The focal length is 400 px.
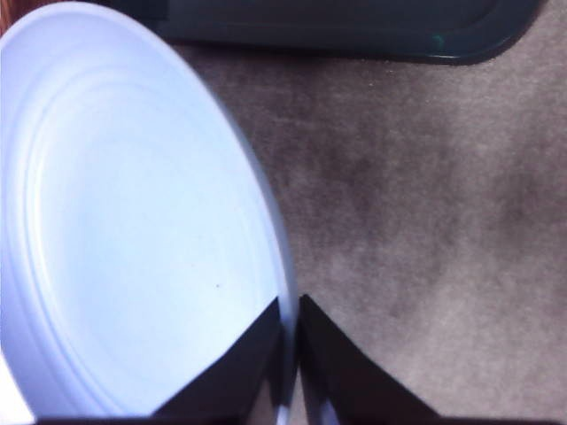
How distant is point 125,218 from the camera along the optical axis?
0.171 metres

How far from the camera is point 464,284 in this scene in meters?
0.157

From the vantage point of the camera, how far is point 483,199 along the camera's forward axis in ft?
0.505

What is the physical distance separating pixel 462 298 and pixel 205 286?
0.100m

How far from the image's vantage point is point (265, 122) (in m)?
0.201

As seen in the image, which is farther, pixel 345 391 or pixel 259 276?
pixel 259 276

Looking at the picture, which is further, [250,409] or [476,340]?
[476,340]

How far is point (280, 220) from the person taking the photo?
10.0cm

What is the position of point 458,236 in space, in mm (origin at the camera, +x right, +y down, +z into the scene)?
(66, 10, 158)

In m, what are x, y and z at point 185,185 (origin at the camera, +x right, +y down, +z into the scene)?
(-0.038, -0.009, 0.145)

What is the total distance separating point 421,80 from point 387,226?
0.202ft

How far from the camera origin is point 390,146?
0.171m

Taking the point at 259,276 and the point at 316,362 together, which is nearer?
the point at 316,362

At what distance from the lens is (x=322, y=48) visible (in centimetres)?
17.9

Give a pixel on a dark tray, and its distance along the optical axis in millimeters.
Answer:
[354, 27], 172 millimeters

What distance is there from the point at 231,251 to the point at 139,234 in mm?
51

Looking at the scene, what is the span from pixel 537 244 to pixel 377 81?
0.295 feet

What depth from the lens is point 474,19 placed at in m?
0.150
